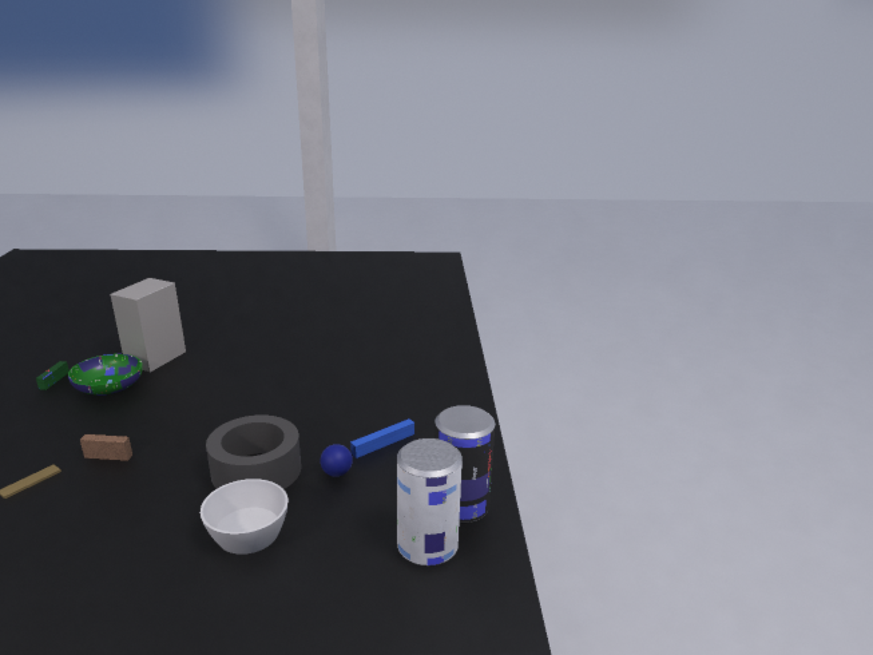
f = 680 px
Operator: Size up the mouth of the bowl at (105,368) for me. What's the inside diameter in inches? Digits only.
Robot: 4
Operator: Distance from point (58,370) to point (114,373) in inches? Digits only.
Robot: 3
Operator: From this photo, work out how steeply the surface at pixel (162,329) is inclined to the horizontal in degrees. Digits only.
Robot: 90
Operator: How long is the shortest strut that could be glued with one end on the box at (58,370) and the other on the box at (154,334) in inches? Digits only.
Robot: 3
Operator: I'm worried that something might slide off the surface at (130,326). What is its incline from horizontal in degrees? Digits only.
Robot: 90
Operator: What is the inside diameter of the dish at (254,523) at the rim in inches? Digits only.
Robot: 3
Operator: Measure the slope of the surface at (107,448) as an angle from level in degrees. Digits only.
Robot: 89
